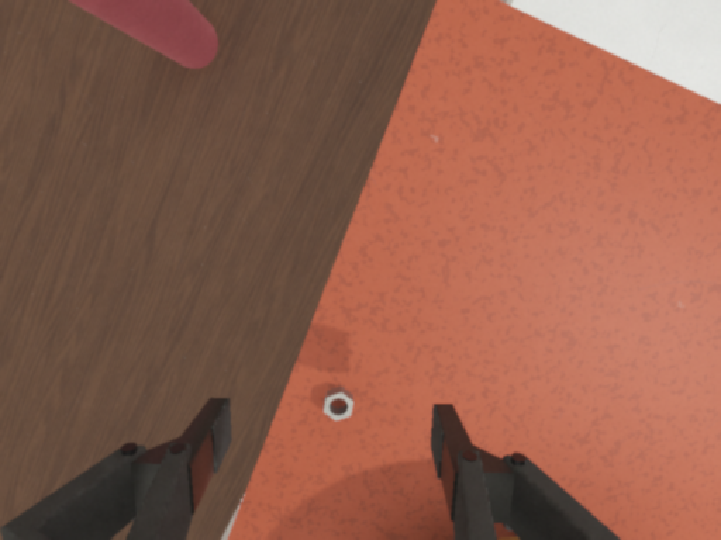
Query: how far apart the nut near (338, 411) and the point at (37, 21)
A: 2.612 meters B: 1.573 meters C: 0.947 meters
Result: C: 0.947 meters
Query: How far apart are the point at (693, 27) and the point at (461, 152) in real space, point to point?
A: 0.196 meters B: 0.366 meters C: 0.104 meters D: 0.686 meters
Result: C: 0.104 meters
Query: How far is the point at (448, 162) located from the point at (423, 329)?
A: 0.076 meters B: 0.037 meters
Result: A: 0.076 meters
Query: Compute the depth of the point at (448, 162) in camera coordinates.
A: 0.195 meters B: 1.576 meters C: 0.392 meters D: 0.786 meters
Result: A: 0.195 meters
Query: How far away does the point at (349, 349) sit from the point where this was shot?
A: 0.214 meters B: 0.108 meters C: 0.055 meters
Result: A: 0.214 meters
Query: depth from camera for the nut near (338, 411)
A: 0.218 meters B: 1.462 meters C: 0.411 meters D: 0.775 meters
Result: A: 0.218 meters
